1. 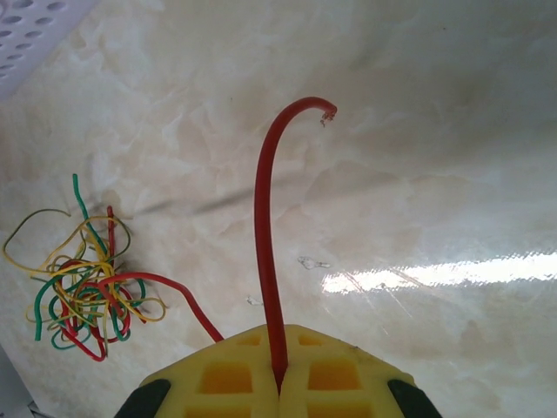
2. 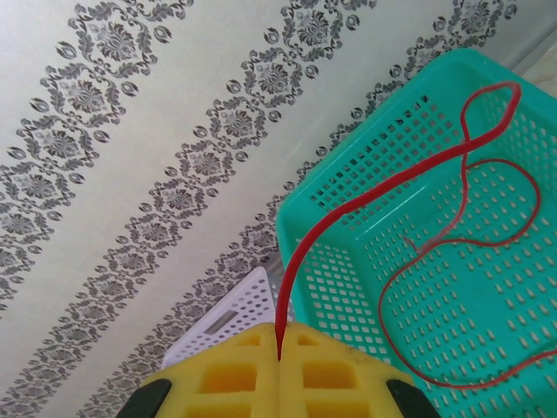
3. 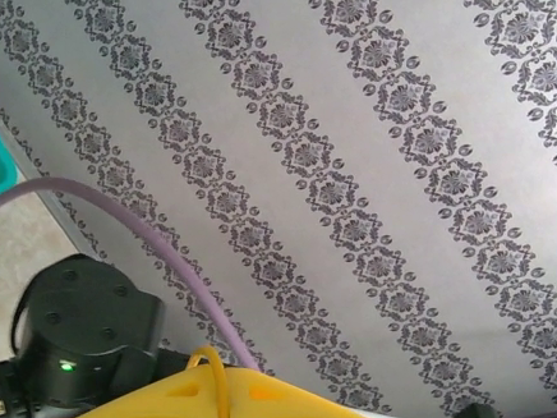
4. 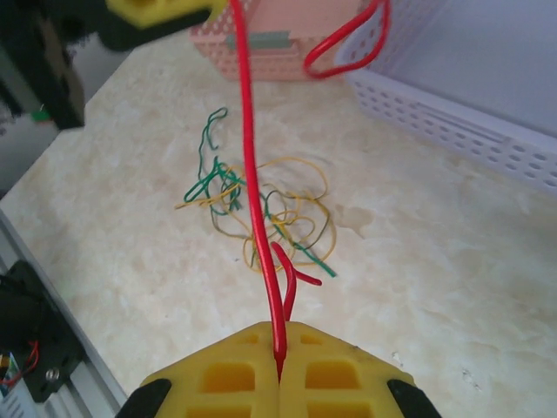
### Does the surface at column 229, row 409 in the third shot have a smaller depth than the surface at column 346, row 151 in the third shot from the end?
Yes.

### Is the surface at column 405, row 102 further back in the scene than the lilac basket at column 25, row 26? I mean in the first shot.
No.

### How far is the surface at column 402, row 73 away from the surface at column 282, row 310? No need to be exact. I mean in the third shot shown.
14 inches.

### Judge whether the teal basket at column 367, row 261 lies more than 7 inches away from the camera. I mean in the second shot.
Yes.

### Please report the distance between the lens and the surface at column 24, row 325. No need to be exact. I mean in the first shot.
18 inches.

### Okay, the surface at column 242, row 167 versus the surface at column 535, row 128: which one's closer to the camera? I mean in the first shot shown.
The surface at column 535, row 128.

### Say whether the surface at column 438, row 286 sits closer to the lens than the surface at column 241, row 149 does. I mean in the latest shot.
Yes.

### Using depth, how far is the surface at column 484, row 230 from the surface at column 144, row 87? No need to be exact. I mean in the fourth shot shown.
20 inches.

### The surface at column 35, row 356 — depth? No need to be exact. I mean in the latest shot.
16 inches.

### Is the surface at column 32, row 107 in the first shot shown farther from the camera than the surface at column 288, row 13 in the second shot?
No.

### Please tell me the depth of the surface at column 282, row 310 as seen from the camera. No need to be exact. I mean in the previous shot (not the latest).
29 inches.

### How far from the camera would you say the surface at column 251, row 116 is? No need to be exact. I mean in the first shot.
6 inches.

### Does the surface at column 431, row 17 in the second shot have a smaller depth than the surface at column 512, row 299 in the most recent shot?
No.

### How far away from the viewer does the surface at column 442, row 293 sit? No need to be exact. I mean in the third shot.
27 inches.

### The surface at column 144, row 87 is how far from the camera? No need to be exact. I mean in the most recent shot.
22 inches.

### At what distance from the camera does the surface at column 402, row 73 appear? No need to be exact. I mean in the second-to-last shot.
24 inches.

